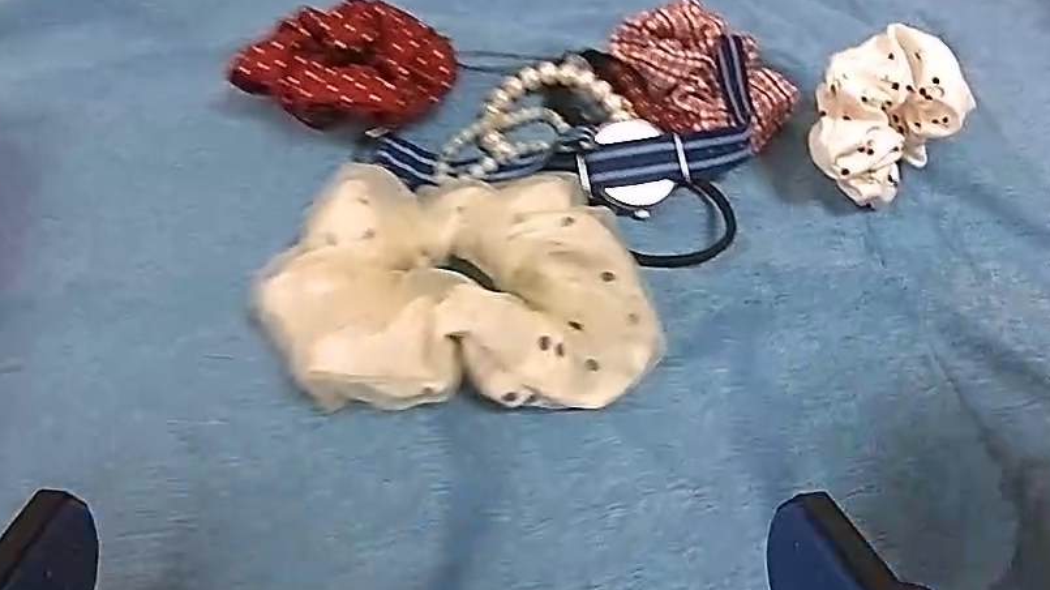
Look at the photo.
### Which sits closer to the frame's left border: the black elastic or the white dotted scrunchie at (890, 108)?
the black elastic

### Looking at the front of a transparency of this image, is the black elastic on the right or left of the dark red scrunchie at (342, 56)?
right

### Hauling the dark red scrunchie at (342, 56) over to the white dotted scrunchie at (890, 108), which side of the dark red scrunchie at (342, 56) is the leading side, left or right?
right

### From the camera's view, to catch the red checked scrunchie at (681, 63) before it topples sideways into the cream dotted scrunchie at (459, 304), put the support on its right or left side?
left

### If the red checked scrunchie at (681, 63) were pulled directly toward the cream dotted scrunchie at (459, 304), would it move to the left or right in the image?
left

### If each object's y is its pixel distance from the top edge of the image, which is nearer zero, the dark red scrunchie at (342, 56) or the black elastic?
the dark red scrunchie

